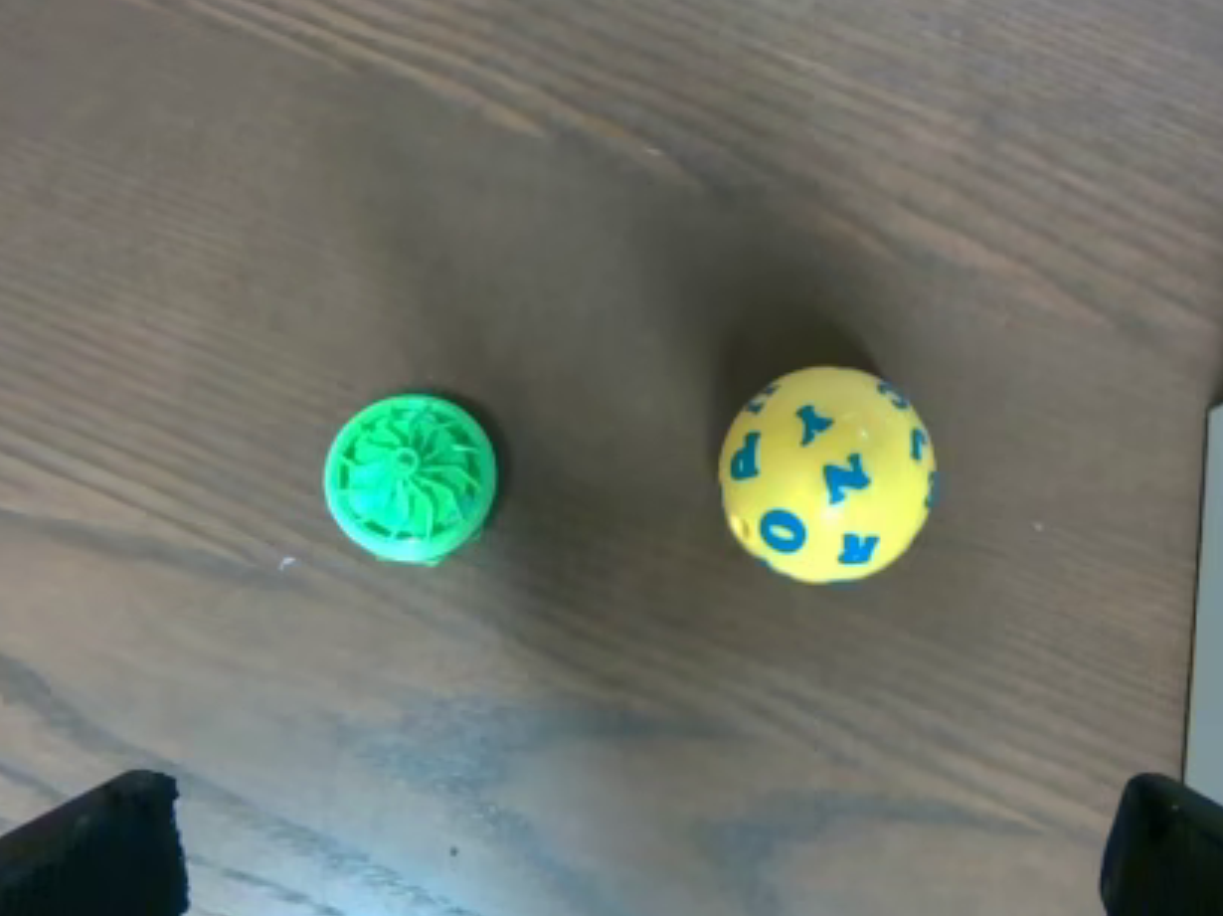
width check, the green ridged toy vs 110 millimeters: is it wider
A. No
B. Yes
A.
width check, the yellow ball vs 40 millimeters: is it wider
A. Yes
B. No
A.
